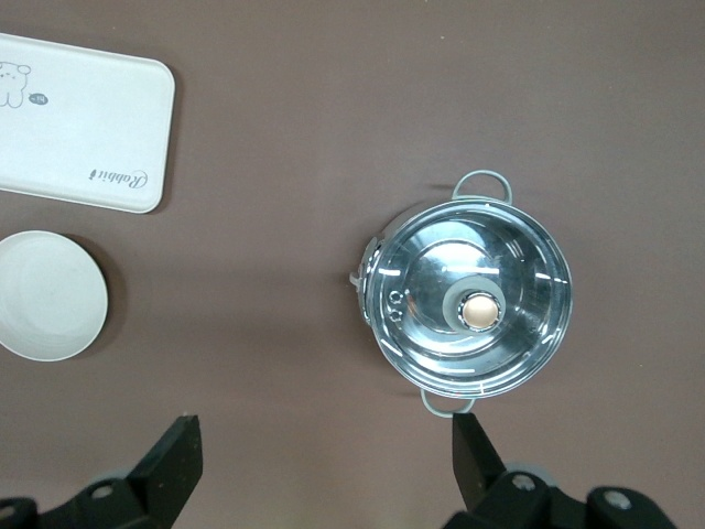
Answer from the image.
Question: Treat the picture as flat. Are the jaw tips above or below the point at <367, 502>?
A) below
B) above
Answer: B

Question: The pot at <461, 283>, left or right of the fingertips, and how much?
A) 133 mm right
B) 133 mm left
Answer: A

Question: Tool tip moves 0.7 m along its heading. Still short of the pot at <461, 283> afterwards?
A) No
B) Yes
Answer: A

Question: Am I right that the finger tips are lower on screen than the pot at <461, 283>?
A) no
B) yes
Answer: B

